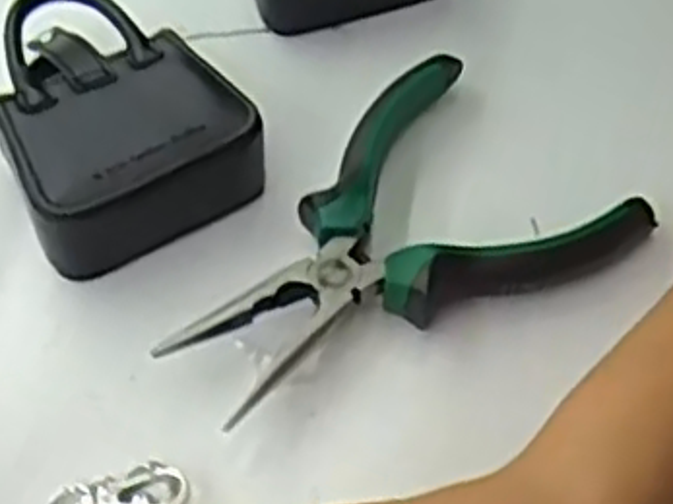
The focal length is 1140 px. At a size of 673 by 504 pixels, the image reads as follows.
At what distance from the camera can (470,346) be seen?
351 millimetres

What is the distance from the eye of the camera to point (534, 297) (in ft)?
1.17

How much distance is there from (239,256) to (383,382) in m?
0.07

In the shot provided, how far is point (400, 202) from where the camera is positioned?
412 mm

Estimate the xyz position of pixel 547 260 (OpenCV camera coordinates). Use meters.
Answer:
(0.065, 0.003, 0.354)

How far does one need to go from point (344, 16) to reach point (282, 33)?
0.03 m

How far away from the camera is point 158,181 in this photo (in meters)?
0.35

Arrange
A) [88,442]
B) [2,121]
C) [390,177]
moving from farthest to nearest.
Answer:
[390,177] → [2,121] → [88,442]

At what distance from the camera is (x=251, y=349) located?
34.7cm

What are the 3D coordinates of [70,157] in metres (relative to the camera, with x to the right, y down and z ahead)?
(-0.083, -0.029, 0.351)

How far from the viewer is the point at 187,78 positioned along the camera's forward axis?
1.221ft

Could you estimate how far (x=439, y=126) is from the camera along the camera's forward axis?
41.3cm

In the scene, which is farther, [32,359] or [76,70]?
[76,70]

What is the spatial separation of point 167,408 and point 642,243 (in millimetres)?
160

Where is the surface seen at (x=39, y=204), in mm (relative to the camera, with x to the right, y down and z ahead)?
(-89, -14, 341)

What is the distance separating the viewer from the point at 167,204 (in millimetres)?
356

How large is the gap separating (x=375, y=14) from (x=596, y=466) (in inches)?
9.68

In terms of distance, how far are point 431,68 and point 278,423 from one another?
5.50 inches

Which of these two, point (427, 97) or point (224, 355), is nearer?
point (224, 355)

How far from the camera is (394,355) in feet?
1.15

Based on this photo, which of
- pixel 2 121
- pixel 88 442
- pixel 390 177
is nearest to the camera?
pixel 88 442

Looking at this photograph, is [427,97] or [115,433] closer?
[115,433]

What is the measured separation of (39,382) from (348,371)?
9.2 centimetres
